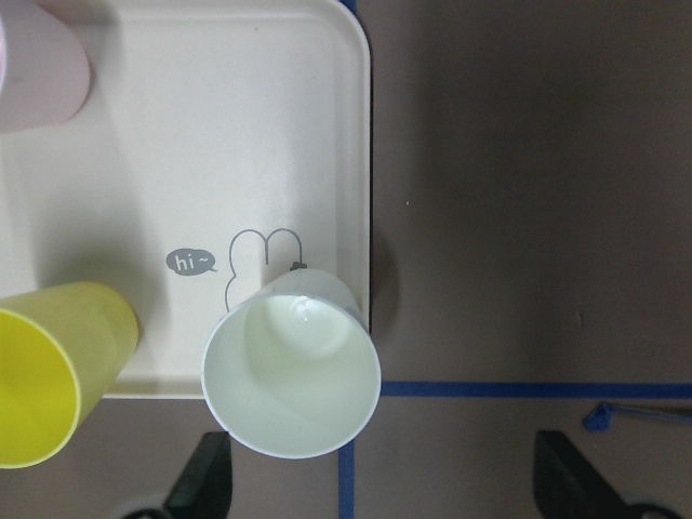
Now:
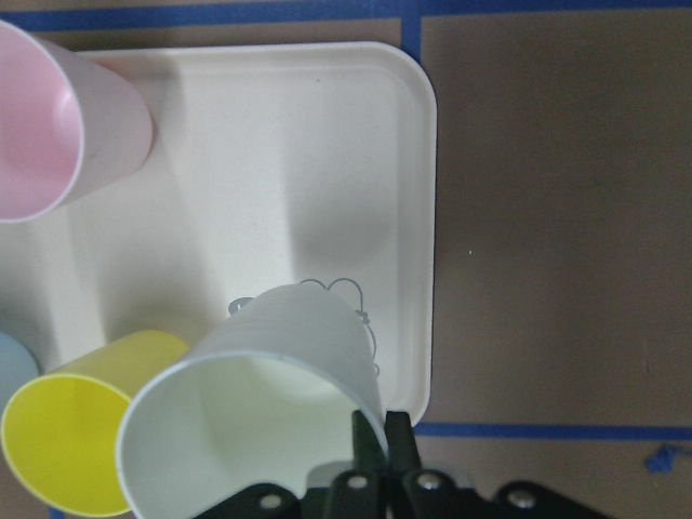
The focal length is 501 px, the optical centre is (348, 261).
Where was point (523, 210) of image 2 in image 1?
[458, 161]
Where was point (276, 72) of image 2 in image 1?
[214, 20]
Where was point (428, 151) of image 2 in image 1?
[364, 101]
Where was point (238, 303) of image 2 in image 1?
[176, 254]
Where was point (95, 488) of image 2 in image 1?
[14, 431]
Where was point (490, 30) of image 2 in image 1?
out of view
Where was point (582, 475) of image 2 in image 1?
[522, 435]
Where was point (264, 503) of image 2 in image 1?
on the gripper
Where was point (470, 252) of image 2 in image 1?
[407, 204]
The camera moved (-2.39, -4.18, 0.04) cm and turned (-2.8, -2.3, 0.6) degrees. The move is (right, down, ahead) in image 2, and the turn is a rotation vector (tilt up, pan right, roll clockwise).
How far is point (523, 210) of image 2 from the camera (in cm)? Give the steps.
In image 1: (458, 161)
Lens distortion: small
Corrected for the turn = (458, 161) rotated by (2.8, 2.3, -0.6) degrees = (479, 133)
Disparity in y = 133 − 210 = -77 px
Pixels from centre = 133 − 261 = -128 px
Depth = (focal length × move down − pixels from centre × move ahead) ÷ disparity = (501 × (-4.18) − (-128) × 0.04) ÷ (-77) = (-2094.18 − (-5.12)) ÷ (-77) = -2089.06 ÷ (-77) = 27.1 cm
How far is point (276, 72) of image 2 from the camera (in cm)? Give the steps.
In image 1: (214, 20)
Lens distortion: small
Corrected for the turn = (214, 20) rotated by (2.8, 2.3, -0.6) degrees = (230, -7)
Disparity in y = -7 − 72 = -79 px
Pixels from centre = -7 − 261 = -268 px
Depth = (focal length × move down − pixels from centre × move ahead) ÷ disparity = (501 × (-4.18) − (-268) × 0.04) ÷ (-79) = (-2094.18 − (-10.72)) ÷ (-79) = -2083.46 ÷ (-79) = 26.4 cm
